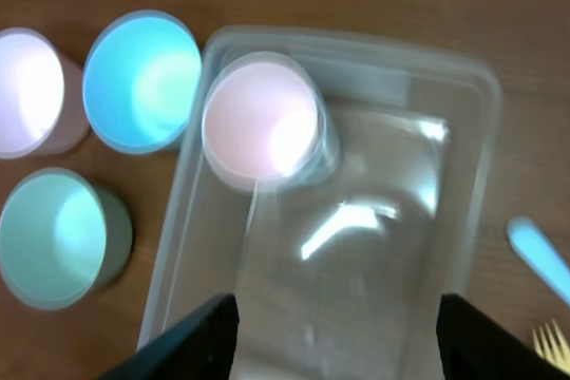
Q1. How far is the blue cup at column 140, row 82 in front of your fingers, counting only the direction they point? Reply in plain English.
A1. Projected onto the approach axis, the distance from the fingertips to the blue cup at column 140, row 82 comes to 11.1 inches.

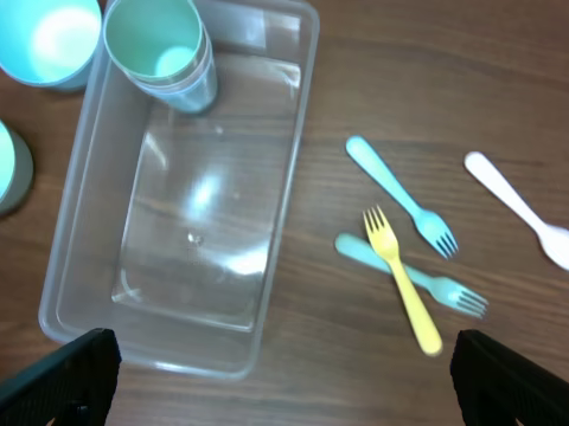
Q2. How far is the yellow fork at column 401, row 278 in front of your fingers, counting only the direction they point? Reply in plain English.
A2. Projected onto the approach axis, the distance from the fingertips to the yellow fork at column 401, row 278 comes to 9.8 inches.

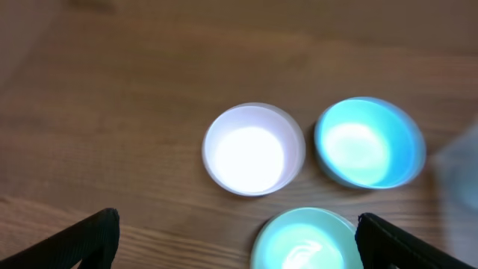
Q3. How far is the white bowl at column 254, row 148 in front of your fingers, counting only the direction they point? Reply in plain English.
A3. Projected onto the approach axis, the distance from the fingertips to the white bowl at column 254, row 148 comes to 9.3 inches.

